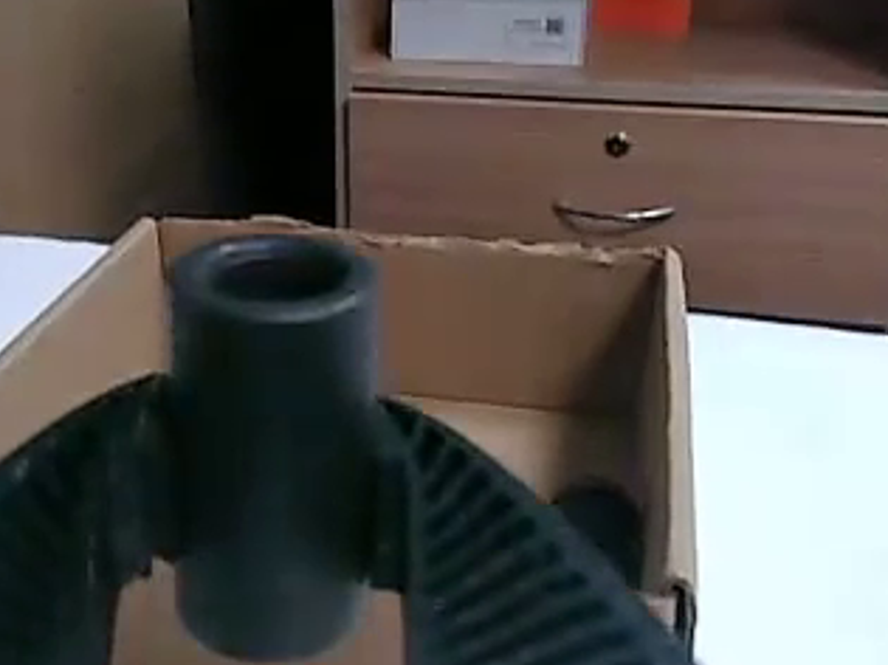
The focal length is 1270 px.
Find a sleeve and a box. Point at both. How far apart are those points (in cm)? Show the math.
Sleeve: pixel (272, 432), depth ≈ 11.3 cm
Box: pixel (542, 336), depth ≈ 33.1 cm
Offset in the image plane ≈ 7.0 cm
Depth offset = 33.1 - 11.3 = 21.8 cm
Total distance = √(offset in the image plane² + depth offset²) = √(7.0² + 21.8²) = 22.9 cm
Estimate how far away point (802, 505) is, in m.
0.30
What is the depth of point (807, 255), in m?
0.92
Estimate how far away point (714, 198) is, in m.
0.93
